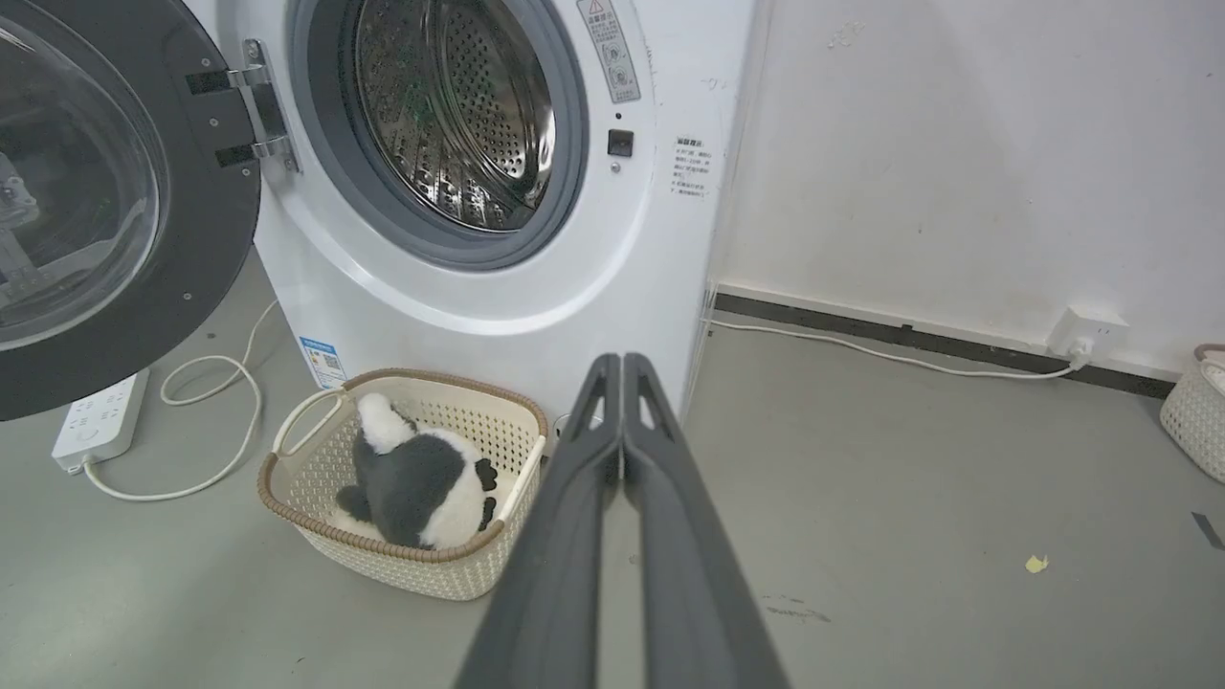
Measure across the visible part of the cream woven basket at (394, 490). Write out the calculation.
Real size ≈ 25.0 cm
Endpoints: (364, 574), (437, 374)
Size in pixels = √((437 - 364)² + (574 - 374)²) = 213 px
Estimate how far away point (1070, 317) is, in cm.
82.7
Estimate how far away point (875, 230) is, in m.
0.870
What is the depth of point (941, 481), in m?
0.710
